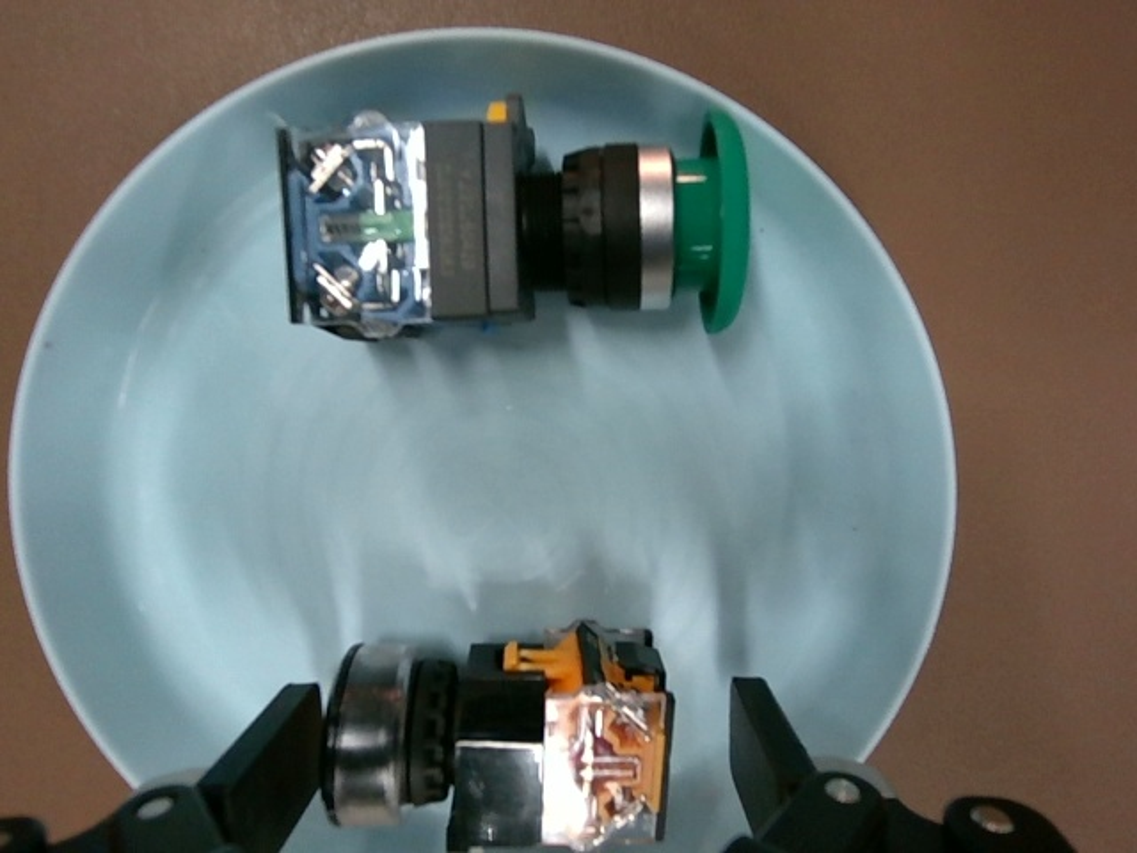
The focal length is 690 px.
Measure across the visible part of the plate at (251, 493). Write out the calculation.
True span ≈ 18.0 cm
Opposite edges: (26, 368), (953, 486)
Span in pixels = √((953 − 26)² + (486 − 368)²) = 934 px
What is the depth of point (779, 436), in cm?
15.0
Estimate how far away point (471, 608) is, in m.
0.157
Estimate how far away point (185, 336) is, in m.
0.144
